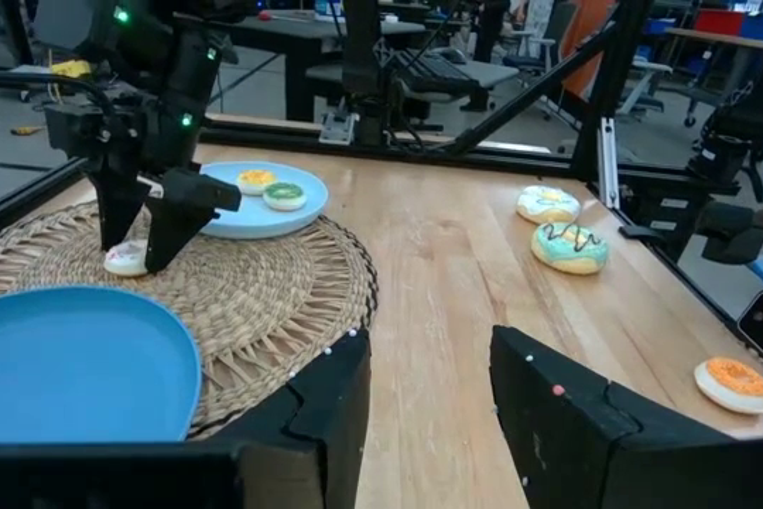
In a list sorted by increasing x-coordinate, would an object exactly at the image centre come before or after the donut at (x=734, y=383)? Return JSON. Answer: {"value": "before"}
For the quickest grab of the plate at (x=64, y=365), should the gripper parked at the right or left edge of the picture be used? Return JSON. Answer: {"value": "left"}
